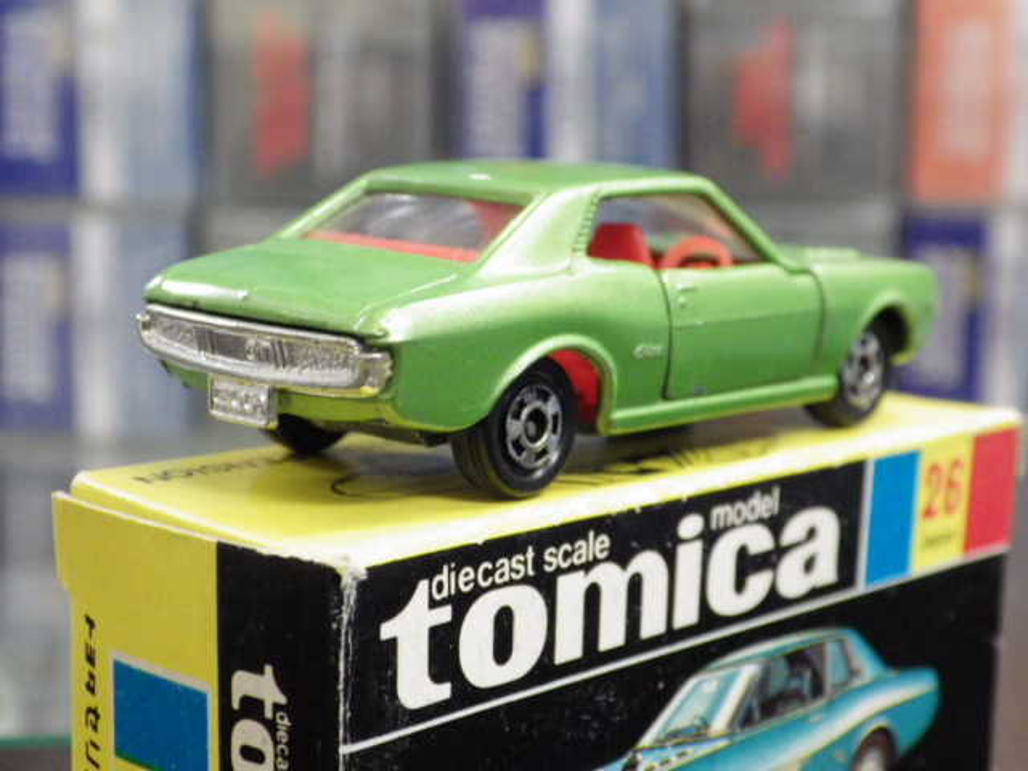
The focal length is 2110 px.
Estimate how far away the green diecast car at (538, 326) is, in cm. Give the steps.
Opposite edges: (137, 326), (930, 326)
Physical size ≈ 6.1 cm
Size in pixels = 930 - 137 = 793 px
Distance = focal length × physical size / size in pixels = 2110 × 6.1 / 793 = 16.2 cm
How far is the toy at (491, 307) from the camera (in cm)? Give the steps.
Opposite edges: (136, 323), (934, 323)
Physical size ≈ 6.2 cm
Size in pixels = 934 - 136 = 798 px
Distance = focal length × physical size / size in pixels = 2110 × 6.2 / 798 = 16.4 cm
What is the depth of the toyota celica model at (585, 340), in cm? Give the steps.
Opposite edges: (138, 330), (931, 330)
Physical size ≈ 6.1 cm
Size in pixels = 931 - 138 = 793 px
Distance = focal length × physical size / size in pixels = 2110 × 6.1 / 793 = 16.2 cm
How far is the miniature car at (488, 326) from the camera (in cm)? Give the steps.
Opposite edges: (137, 326), (930, 326)
Physical size ≈ 6.1 cm
Size in pixels = 930 - 137 = 793 px
Distance = focal length × physical size / size in pixels = 2110 × 6.1 / 793 = 16.2 cm
